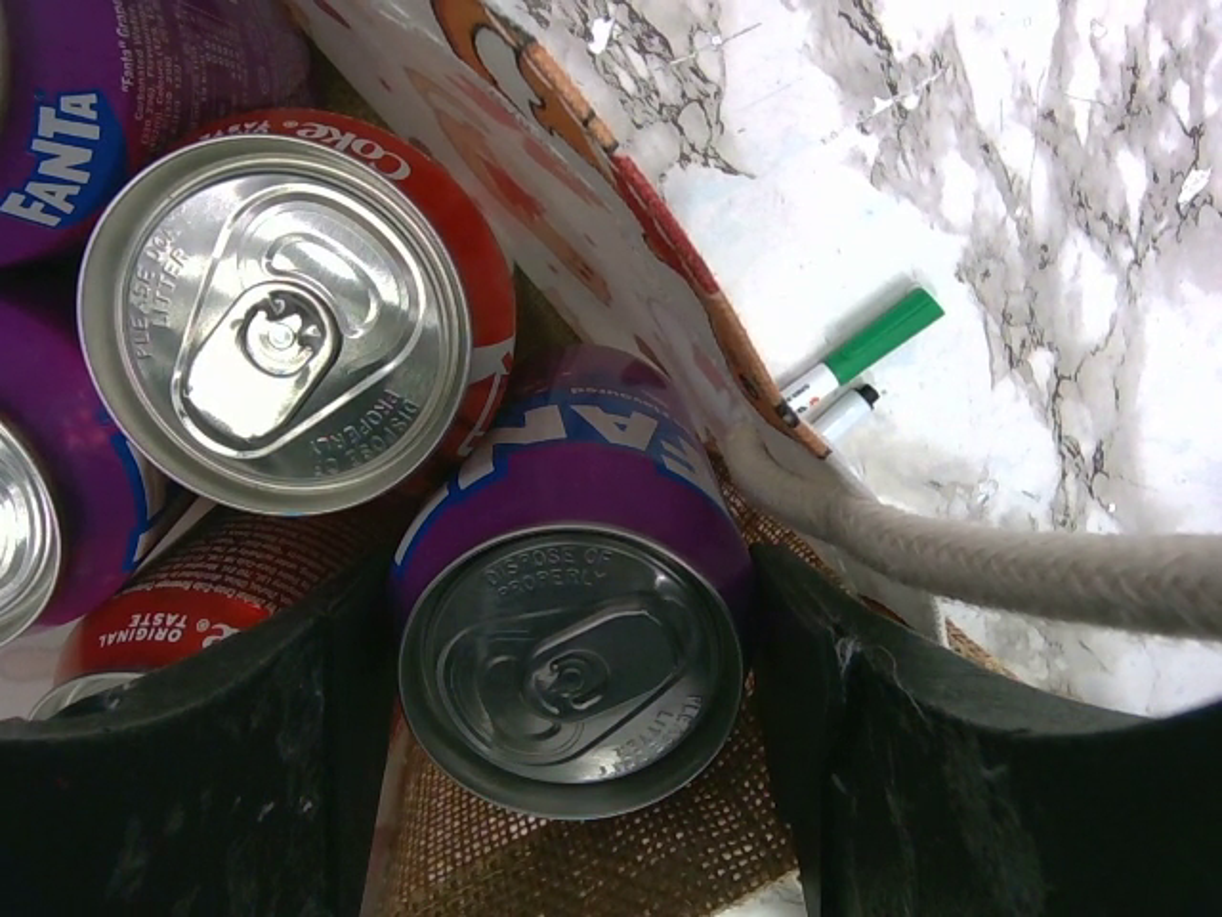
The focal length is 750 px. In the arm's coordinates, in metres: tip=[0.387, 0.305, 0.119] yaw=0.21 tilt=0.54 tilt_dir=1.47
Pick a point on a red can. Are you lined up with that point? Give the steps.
Red can: at (243, 568)
Where the gripper would land: (580, 554)
Gap right in the image ~ -0.062 m
Gap up in the image ~ 0.004 m
Image right, in the arm's axes = (cos(yaw), sin(yaw)) = (cos(0.21), sin(0.21)) = (0.978, 0.208)
Image up, in the arm's axes = (-sin(yaw), cos(yaw)) = (-0.208, 0.978)
Move = gap right * image right + gap up * image up = -0.062 * (0.978, 0.208) + 0.004 * (-0.208, 0.978) = (-0.061, -0.009) m
Goal = tip + move = (0.387, 0.305) + (-0.061, -0.009) = (0.326, 0.296) m
Length of the move = sqrt((-0.061)**2 + (-0.009)**2) = 0.062 m
Lined up (within 0.02 m)? 0.062 >= 0.02, so no
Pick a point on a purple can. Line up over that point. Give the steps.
Purple can: at (86, 507)
Where the gripper would land: (580, 554)
Gap right in the image ~ -0.079 m
Gap up in the image ~ 0.022 m
Image right, in the arm's axes = (cos(yaw), sin(yaw)) = (cos(0.21), sin(0.21)) = (0.978, 0.208)
Image up, in the arm's axes = (-sin(yaw), cos(yaw)) = (-0.208, 0.978)
Move = gap right * image right + gap up * image up = -0.079 * (0.978, 0.208) + 0.022 * (-0.208, 0.978) = (-0.082, 0.005) m
Goal = tip + move = (0.387, 0.305) + (-0.082, 0.005) = (0.305, 0.310) m
Length of the move = sqrt((-0.082)**2 + 0.005**2) = 0.082 m
Lined up before the move (within 0.02 m)? 0.082 >= 0.02, so no
